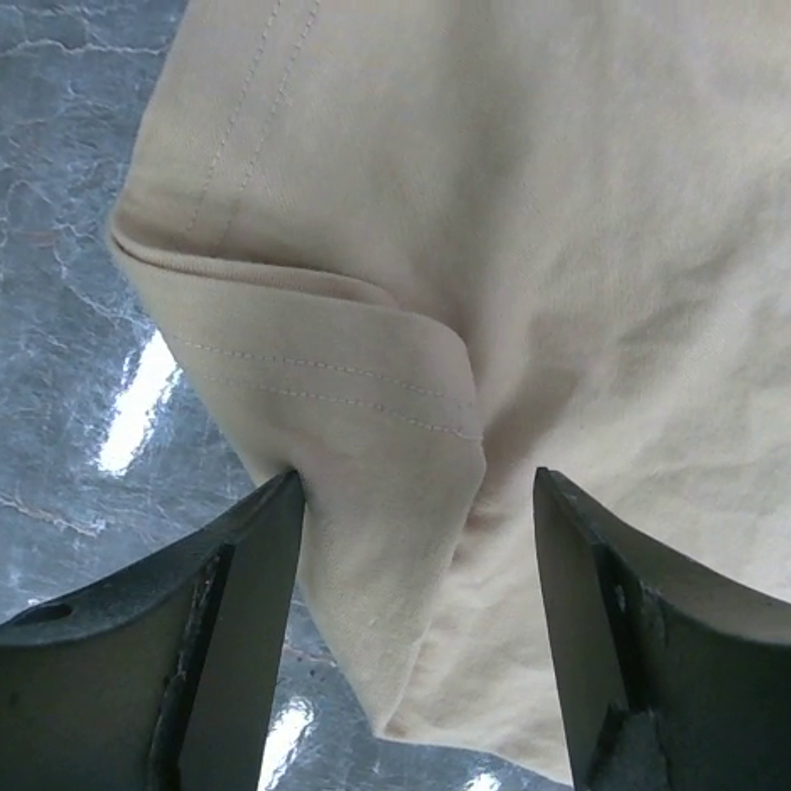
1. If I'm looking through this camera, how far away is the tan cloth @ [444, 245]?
6.1 inches
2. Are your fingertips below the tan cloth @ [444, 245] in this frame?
Yes
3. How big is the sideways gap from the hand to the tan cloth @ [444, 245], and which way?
Right by 0.3 inches
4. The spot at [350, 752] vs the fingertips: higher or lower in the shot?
Lower
